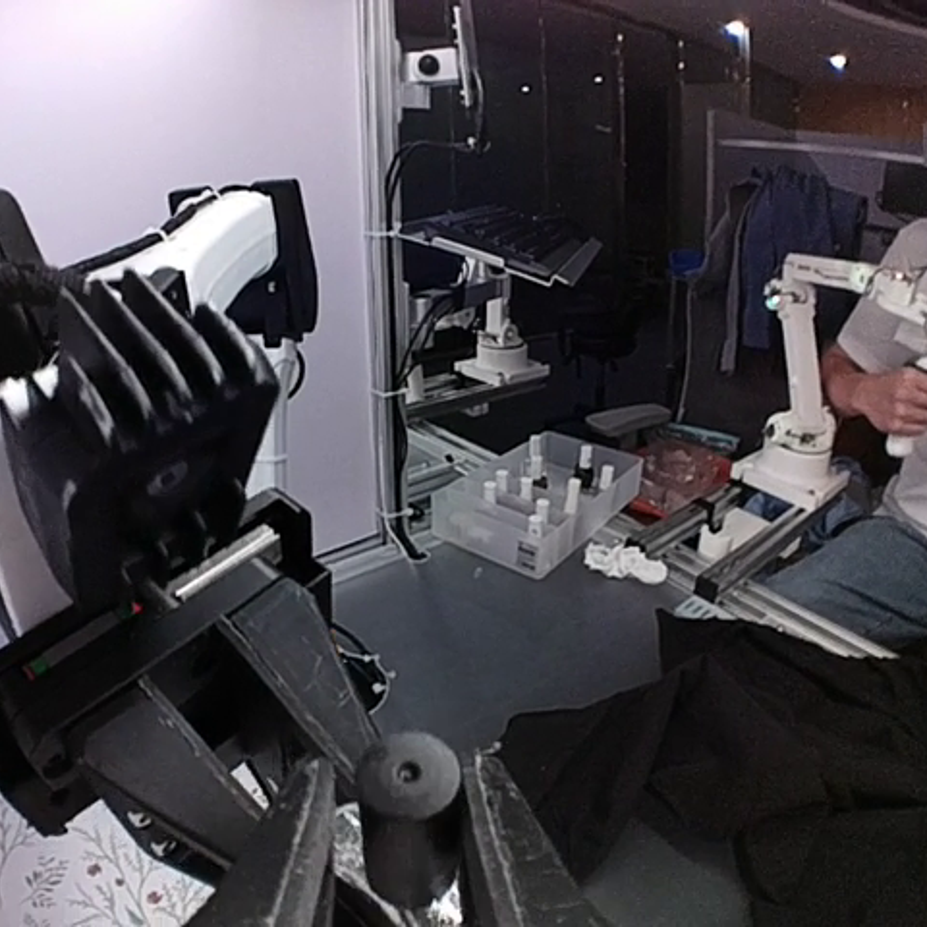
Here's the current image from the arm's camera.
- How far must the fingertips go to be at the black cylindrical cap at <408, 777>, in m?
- 0.017 m
